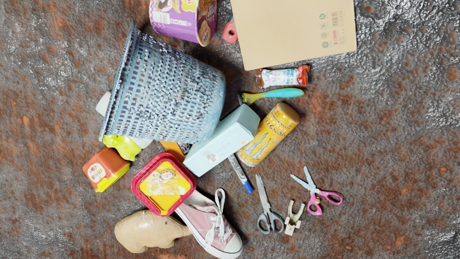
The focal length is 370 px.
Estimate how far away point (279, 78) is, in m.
0.702
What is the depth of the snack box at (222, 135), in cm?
76.0
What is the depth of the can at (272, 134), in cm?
76.3
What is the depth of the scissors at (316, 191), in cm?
82.5
